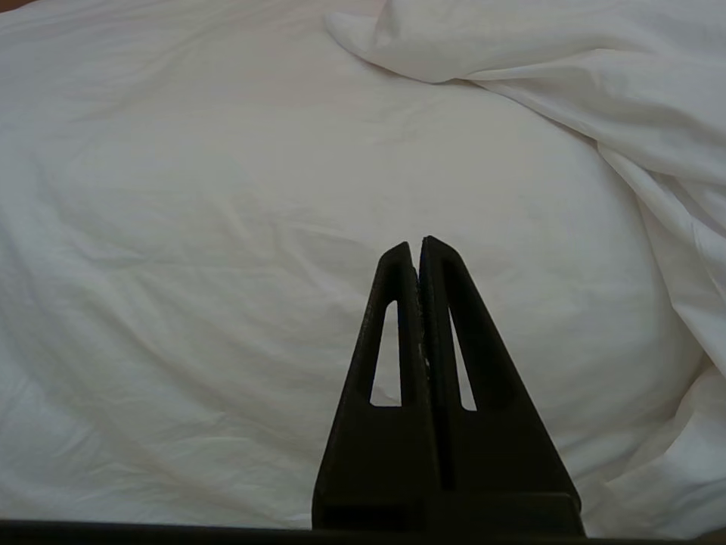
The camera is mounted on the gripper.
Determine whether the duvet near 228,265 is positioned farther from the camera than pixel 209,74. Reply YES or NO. NO
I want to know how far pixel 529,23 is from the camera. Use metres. About 0.485 m from the camera.
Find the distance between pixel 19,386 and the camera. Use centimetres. 47.5 cm.
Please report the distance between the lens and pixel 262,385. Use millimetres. Pixel 262,385 sits about 436 mm away.
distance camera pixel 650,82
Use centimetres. Approximately 40.5 cm.
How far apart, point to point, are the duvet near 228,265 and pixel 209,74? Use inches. The distance is about 11.3 in.
